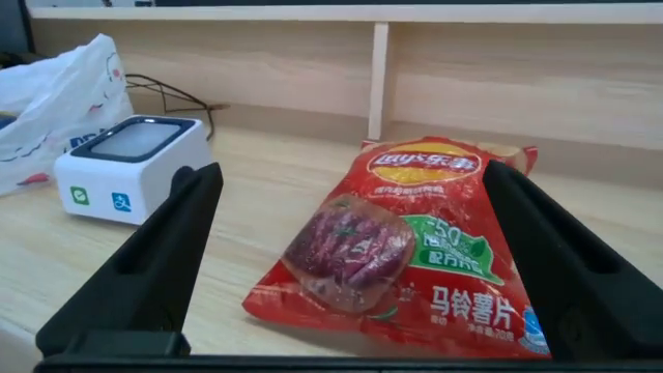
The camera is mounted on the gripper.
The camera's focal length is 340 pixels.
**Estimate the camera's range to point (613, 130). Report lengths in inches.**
16.0

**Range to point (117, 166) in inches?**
11.0

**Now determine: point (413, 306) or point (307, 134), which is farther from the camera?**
point (307, 134)

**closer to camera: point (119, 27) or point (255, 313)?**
point (255, 313)

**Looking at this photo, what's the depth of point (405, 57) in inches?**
18.4

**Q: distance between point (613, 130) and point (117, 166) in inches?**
21.2

